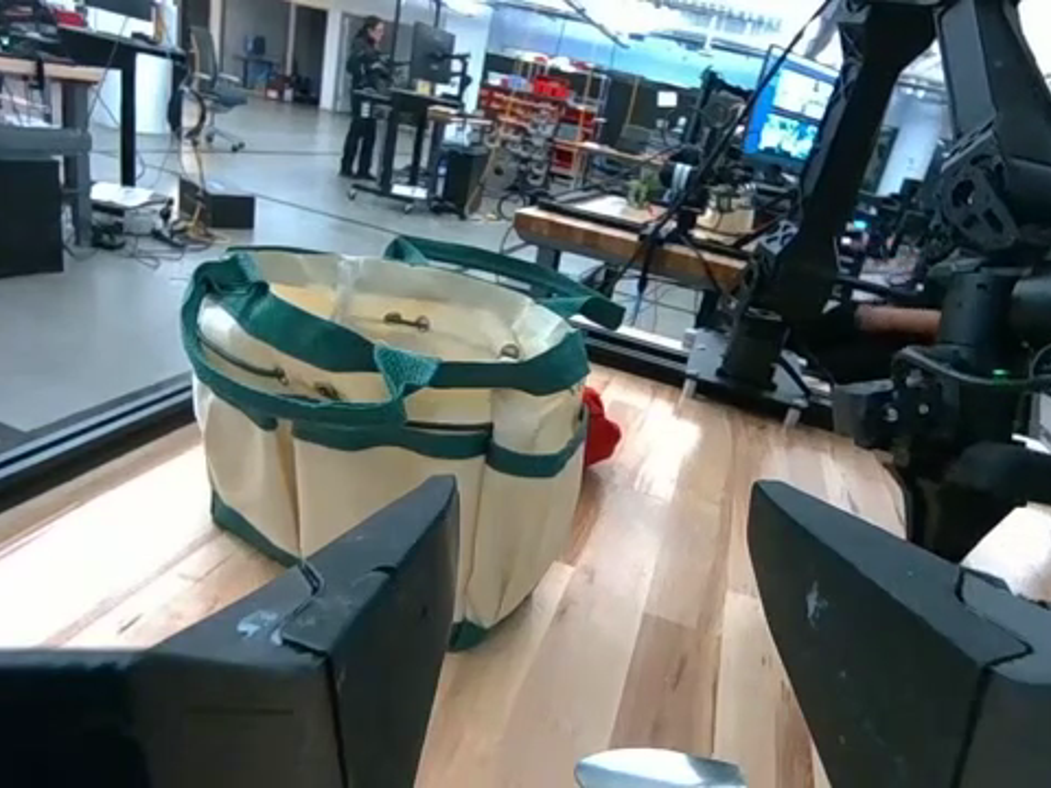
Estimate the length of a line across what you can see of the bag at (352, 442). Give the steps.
Actual size ≈ 18.5 cm
Edges: (204, 442), (583, 442)
Apparent size = 583 − 204 = 379 px
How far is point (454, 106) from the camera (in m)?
4.483
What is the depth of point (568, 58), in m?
4.234
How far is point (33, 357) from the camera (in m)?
2.372
